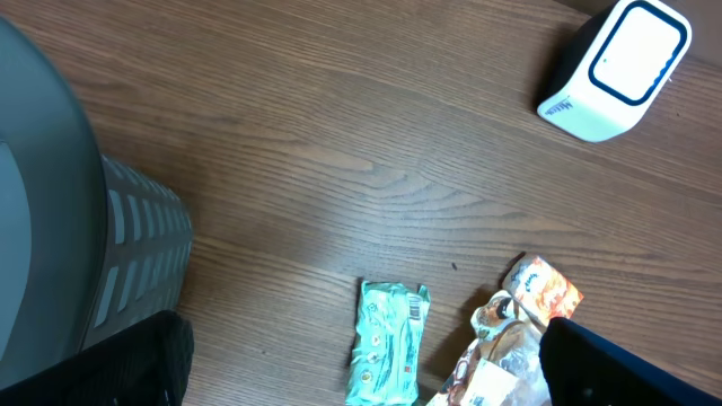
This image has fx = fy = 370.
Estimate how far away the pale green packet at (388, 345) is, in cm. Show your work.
True size ≈ 6.4 cm
Endpoints: (355, 341), (419, 349)
Size in the image = √((419 - 355)² + (349 - 341)²) = 64 px
Depth = focal length × true size / size in the image = 370 × 6.4 / 64 = 37.0 cm
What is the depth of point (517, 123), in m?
0.423
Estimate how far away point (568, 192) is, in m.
0.430
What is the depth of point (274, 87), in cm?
38.3
